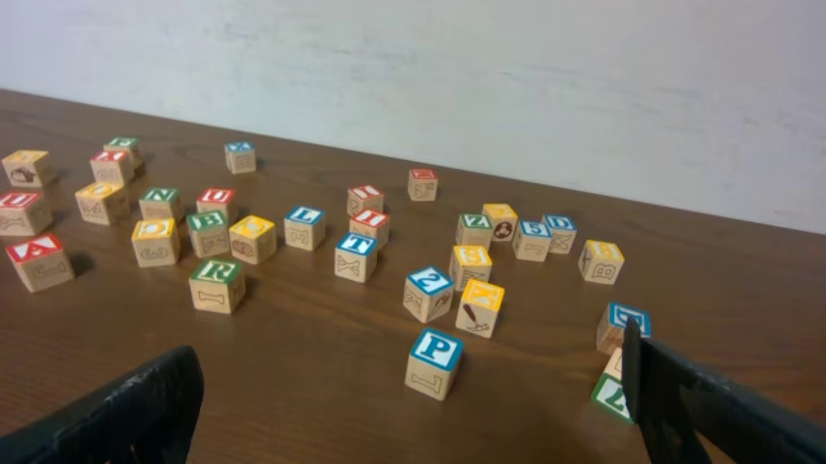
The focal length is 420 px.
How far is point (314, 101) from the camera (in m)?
0.615
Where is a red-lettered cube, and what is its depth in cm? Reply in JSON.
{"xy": [39, 255], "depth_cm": 31.6}
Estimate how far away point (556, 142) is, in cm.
57.7
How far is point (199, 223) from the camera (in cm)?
37.5
